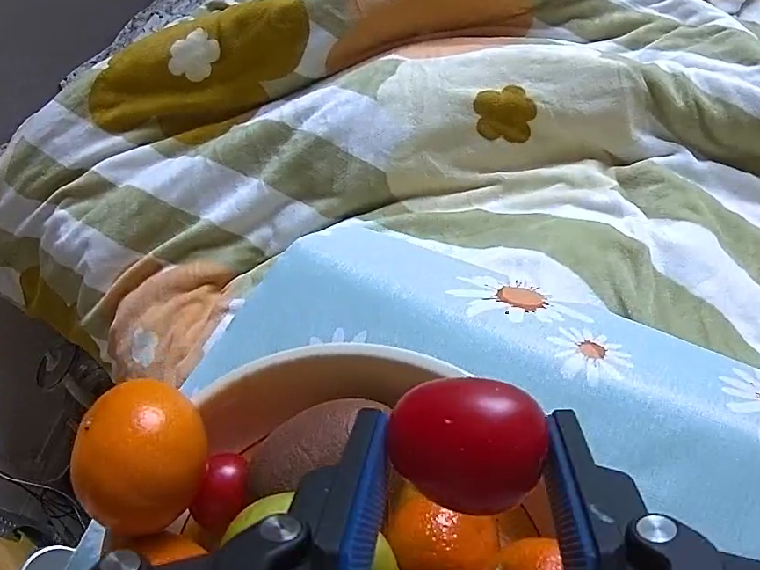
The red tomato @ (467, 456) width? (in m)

0.03 meters.

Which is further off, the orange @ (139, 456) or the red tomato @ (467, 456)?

The orange.

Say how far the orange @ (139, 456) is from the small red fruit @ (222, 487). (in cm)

4 centimeters.

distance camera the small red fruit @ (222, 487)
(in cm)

18 centimeters.

